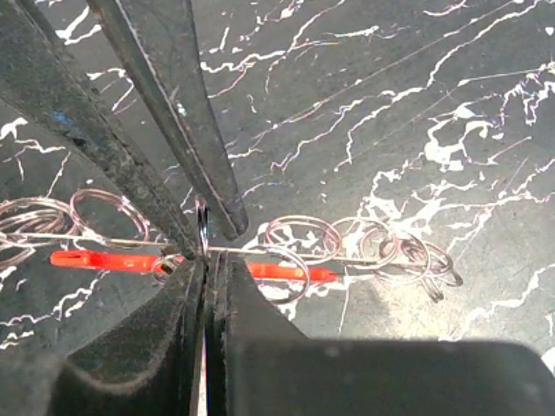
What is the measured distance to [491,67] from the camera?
33.6cm

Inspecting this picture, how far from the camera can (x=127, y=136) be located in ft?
0.326

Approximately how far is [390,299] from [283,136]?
0.118 meters

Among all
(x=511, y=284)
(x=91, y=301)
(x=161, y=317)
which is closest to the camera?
(x=161, y=317)

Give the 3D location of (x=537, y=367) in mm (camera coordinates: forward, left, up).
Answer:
(35, -16, -10)

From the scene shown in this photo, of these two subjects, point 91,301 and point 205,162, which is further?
point 91,301

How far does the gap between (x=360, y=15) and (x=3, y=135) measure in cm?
25.6

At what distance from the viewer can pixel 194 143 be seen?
10.6 centimetres

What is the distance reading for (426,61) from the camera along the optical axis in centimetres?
34.1

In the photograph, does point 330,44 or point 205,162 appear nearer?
point 205,162

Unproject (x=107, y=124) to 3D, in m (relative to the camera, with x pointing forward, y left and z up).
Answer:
(0.096, 0.031, 0.015)

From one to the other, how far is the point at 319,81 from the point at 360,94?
0.089 feet

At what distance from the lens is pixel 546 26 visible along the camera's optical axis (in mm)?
338

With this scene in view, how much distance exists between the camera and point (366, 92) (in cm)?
34.1

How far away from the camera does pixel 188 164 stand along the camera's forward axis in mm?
109

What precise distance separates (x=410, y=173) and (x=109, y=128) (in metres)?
0.256

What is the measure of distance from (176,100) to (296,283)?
0.763 ft

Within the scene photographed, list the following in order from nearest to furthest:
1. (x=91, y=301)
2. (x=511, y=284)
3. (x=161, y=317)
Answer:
(x=161, y=317) → (x=511, y=284) → (x=91, y=301)

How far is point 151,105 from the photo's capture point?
0.329 feet

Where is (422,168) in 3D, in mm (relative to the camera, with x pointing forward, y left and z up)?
(328, -86, 24)

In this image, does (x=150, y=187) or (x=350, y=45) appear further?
(x=350, y=45)

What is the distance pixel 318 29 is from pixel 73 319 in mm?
243

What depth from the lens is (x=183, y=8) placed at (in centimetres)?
9.3
